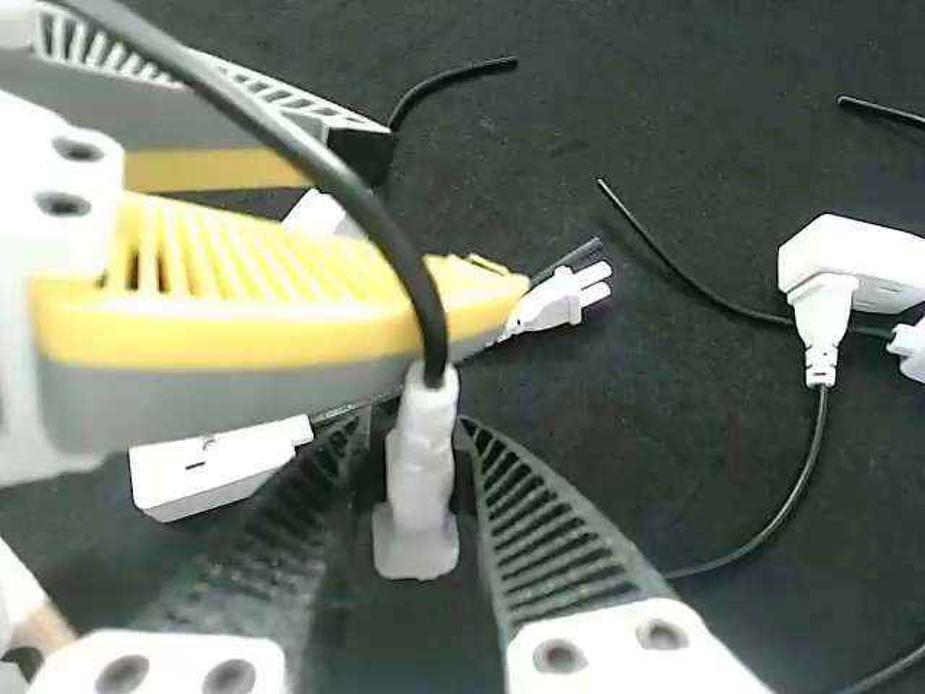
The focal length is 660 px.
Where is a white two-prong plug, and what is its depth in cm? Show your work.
Position in the image: (421, 493)
Edge pixels: (386, 471), (454, 471)
Size in pixels = 454 - 386 = 68 px
Real size ≈ 1.1 cm
Depth = focal length * real size / size in pixels = 660 * 1.1 / 68 = 10.7 cm
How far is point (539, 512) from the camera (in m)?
0.100
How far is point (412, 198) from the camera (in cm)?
27.9
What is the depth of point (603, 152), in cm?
29.2
